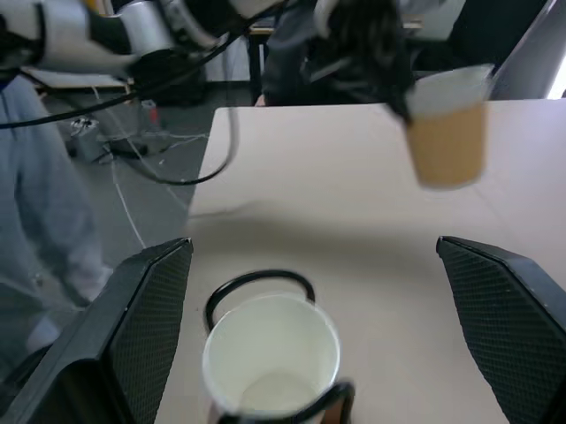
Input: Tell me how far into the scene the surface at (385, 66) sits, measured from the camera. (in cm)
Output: Approximately 27.3 cm.
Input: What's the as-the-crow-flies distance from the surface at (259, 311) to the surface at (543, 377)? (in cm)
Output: About 18.3 cm, straight-line.
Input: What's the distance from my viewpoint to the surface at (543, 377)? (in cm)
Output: The camera is 6.3 cm from the surface at (543, 377).
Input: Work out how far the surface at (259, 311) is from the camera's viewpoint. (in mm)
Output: 232 mm, roughly.
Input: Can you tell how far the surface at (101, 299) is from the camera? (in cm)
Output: Depth: 6.7 cm.
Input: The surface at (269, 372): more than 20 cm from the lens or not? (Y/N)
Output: Y.
